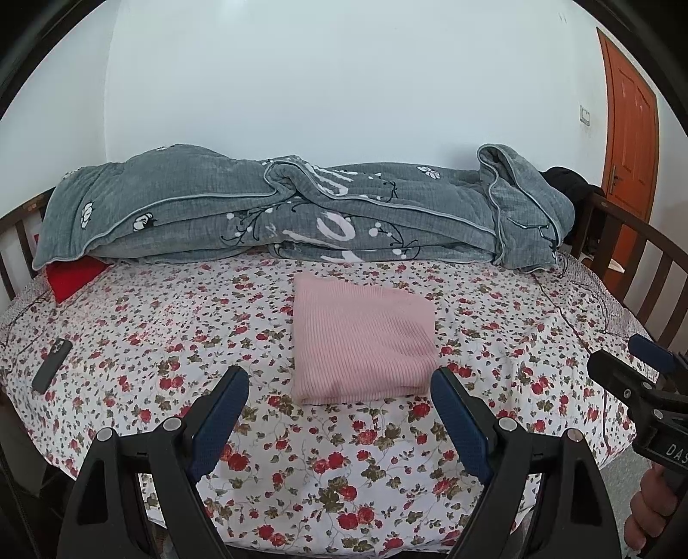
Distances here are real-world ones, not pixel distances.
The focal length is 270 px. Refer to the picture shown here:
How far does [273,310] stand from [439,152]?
82.4 centimetres

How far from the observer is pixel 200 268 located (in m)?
0.608

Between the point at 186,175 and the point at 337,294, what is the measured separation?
514 mm

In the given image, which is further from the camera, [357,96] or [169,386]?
[357,96]

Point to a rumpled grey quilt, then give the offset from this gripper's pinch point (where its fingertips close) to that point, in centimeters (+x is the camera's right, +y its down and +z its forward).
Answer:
[301,211], offset (-9.1, -24.4, 47.7)

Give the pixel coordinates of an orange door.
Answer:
[632,142]

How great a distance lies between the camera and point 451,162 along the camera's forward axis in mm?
844

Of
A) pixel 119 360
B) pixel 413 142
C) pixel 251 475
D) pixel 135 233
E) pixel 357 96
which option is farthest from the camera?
pixel 413 142

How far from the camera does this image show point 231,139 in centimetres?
76.9

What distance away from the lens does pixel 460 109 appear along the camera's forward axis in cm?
72.4

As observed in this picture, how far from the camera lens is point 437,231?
0.629 metres

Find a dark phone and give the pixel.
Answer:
(52, 363)

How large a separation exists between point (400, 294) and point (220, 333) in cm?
32.0

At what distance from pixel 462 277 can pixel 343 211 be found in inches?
13.23

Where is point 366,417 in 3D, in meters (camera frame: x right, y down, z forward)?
(0.032, 0.142, 0.296)

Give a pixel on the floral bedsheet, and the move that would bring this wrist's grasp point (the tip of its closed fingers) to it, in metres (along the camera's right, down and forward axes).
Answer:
(172, 344), offset (-0.286, 0.044, 0.255)

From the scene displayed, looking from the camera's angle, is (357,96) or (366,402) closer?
(366,402)

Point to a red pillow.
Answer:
(73, 275)

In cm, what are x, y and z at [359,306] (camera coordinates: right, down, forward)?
(3.0, 1.2, 41.4)

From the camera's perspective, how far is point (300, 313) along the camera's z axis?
403mm

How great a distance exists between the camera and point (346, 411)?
30.4 cm

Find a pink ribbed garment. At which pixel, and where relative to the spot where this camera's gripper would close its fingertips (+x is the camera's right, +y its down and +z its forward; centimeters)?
[361,340], offset (2.9, 1.9, 21.4)

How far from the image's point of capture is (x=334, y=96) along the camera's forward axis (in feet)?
2.338
